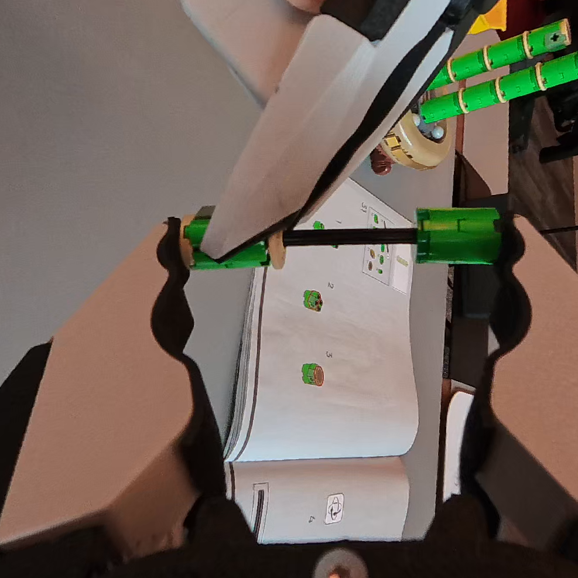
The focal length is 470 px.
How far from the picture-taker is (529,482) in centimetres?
6.3

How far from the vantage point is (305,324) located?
29.9 cm

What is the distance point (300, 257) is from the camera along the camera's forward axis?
30.2cm

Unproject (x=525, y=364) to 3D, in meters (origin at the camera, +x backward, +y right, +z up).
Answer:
(-0.077, 0.041, -0.013)

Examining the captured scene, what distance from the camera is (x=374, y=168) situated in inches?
14.40

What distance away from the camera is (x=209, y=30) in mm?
115

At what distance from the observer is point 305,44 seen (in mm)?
98

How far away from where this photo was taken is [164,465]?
0.234 feet

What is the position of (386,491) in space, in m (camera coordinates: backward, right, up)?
(-0.344, 0.074, -0.142)

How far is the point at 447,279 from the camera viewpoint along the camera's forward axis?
460mm

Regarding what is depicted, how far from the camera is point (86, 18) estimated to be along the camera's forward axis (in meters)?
0.210

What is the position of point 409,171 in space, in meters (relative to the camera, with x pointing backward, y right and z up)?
(-0.416, 0.115, 0.111)
